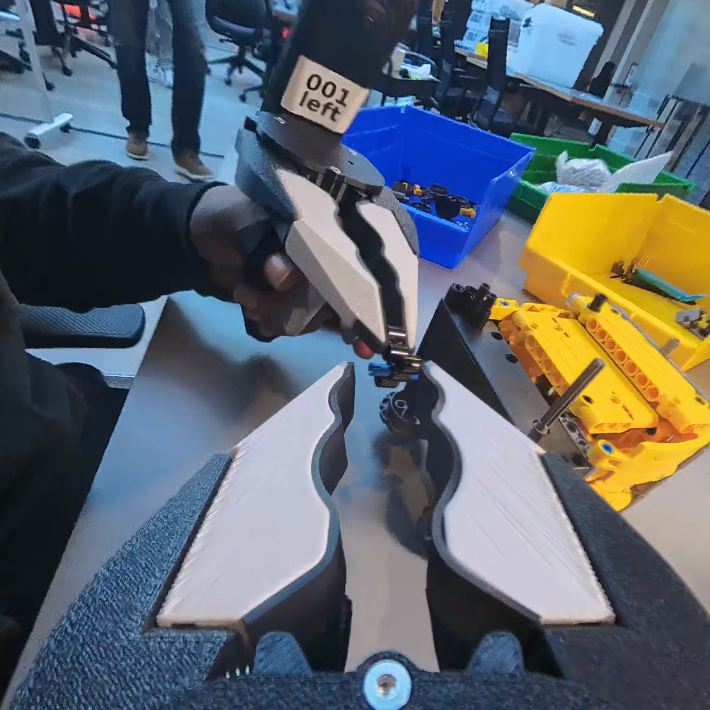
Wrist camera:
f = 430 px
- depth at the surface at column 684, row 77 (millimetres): 4687
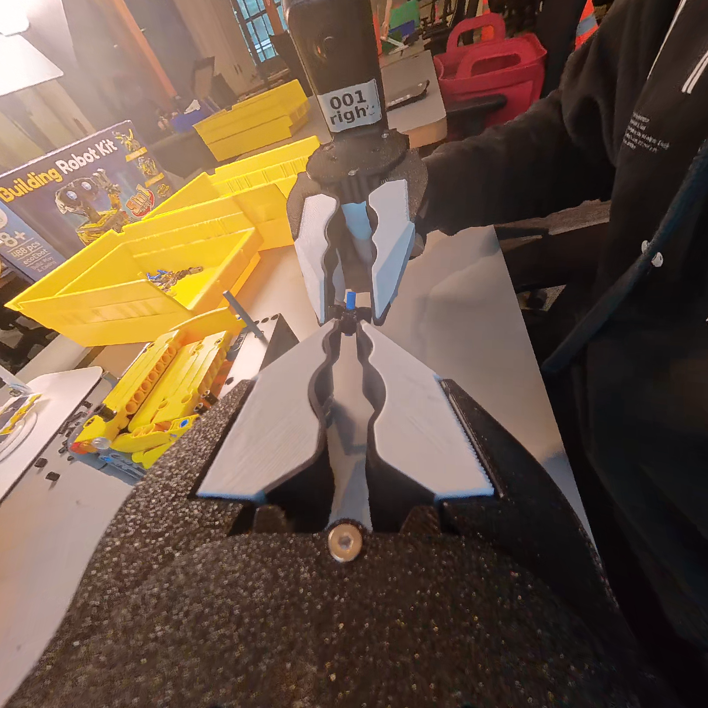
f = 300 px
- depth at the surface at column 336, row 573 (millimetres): 48
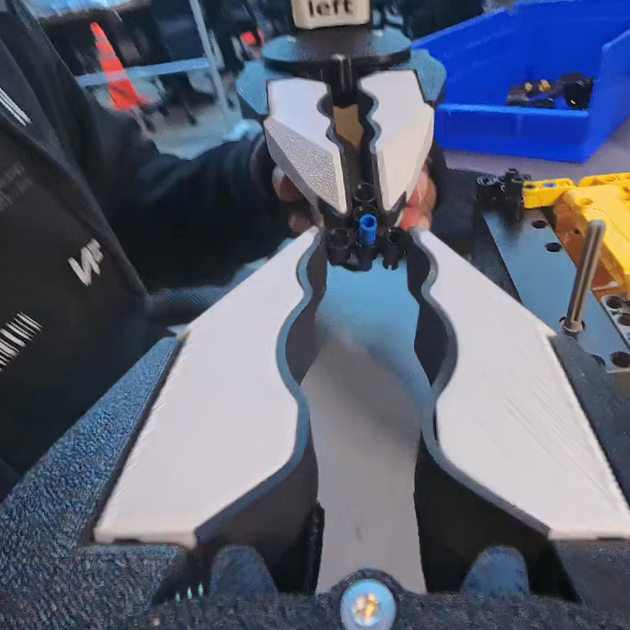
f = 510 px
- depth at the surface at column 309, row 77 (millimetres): 228
